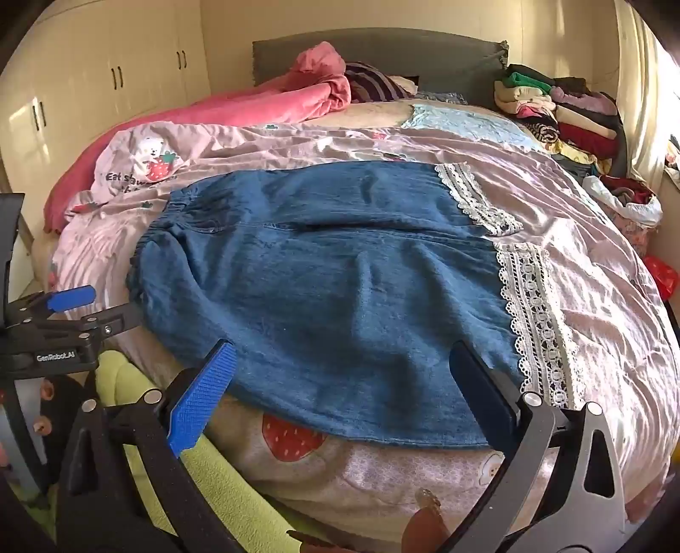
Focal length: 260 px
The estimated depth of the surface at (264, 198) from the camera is 36 cm.
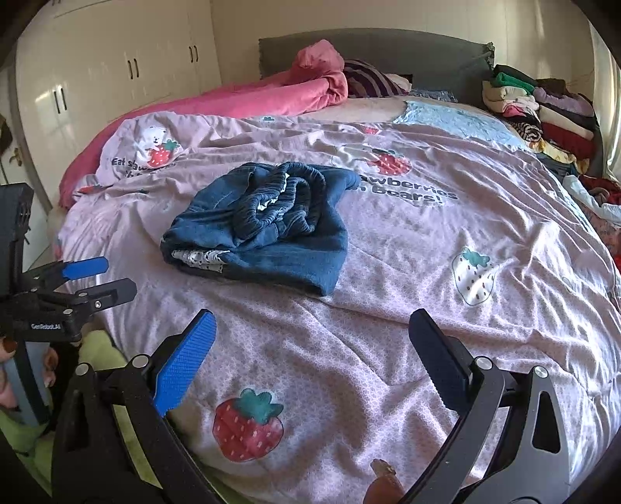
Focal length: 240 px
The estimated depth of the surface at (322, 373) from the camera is 15 cm.
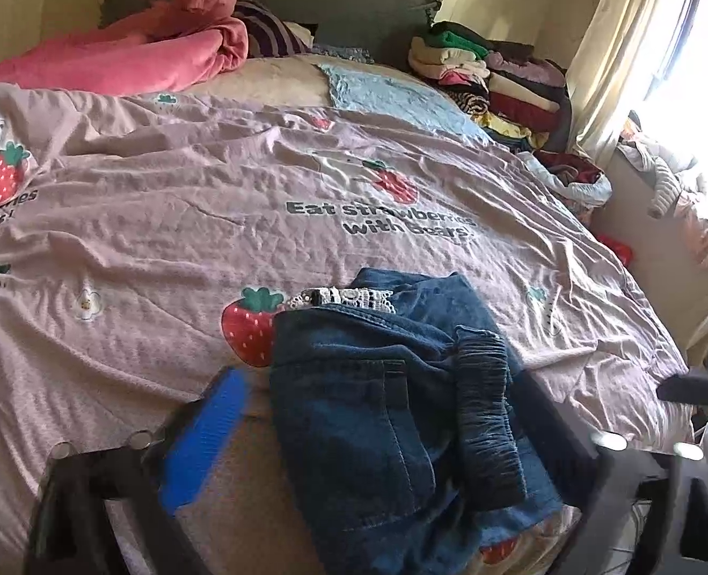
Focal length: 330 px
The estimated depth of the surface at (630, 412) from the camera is 26 cm.
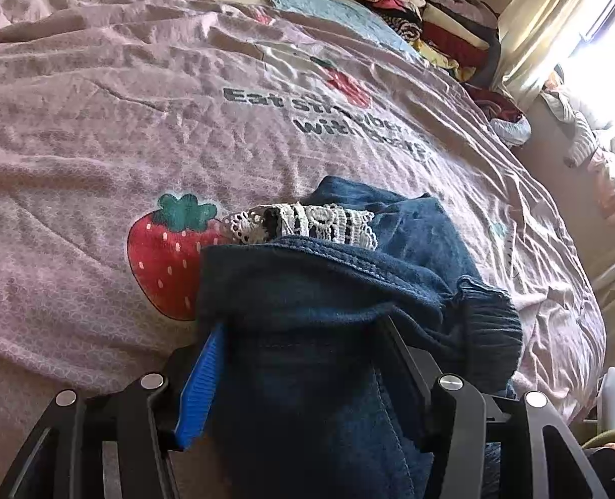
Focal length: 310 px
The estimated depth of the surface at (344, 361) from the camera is 11 cm.
